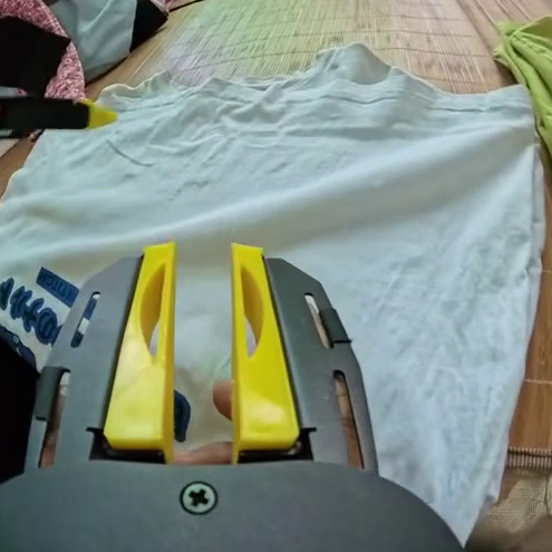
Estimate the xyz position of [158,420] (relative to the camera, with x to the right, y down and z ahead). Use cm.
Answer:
(-2.4, 3.2, 6.0)

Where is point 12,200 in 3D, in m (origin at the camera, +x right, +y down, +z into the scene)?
(-0.369, -0.108, 0.327)

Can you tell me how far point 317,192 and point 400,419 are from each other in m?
0.158

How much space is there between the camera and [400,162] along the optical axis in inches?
8.75

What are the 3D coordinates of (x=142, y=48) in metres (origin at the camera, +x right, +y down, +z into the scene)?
(-0.262, -0.492, 0.515)

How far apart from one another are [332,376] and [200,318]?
0.137 metres

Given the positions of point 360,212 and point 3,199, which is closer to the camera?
point 360,212

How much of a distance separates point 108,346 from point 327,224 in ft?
0.559

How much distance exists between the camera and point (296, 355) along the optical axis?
80 mm

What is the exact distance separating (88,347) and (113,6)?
2.551 feet

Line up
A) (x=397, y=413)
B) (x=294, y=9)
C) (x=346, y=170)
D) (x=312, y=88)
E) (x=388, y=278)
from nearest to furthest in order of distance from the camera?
(x=397, y=413), (x=388, y=278), (x=346, y=170), (x=312, y=88), (x=294, y=9)

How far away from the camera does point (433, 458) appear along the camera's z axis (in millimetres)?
134

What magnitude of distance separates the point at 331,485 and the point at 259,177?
229 mm

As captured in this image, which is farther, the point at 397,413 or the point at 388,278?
the point at 388,278

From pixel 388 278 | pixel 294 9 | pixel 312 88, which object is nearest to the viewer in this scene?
pixel 388 278

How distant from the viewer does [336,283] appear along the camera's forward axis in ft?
0.630

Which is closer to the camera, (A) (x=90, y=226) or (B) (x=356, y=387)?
(B) (x=356, y=387)

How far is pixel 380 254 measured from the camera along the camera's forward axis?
19.4 centimetres

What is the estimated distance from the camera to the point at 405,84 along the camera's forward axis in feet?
0.852

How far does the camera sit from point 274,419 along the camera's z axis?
0.215 feet

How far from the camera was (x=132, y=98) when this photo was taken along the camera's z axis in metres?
0.377

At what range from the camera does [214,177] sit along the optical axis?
25.7 cm

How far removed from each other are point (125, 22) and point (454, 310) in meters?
0.763
